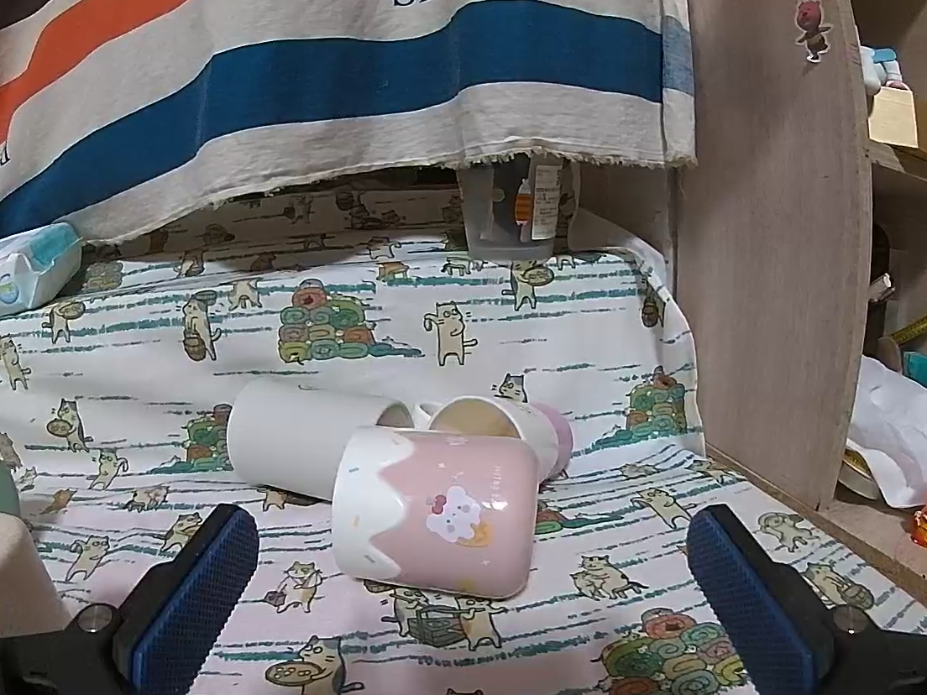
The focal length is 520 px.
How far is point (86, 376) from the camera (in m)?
0.339
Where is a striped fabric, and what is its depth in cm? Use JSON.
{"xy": [117, 13], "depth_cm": 29.1}
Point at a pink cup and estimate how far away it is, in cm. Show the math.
Position in the image: (430, 509)
Endpoints: (331, 499), (534, 521)
Span in the image = sqrt((534 - 331)^2 + (521 - 499)^2) = 204 px
Actual span ≈ 9.3 cm
Distance from the camera = focal length * actual span / span in the image = 520 * 9.3 / 204 = 23.7 cm
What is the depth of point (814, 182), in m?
0.270
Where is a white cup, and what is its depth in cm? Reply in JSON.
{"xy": [290, 434], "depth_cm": 31.8}
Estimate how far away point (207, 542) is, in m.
0.090
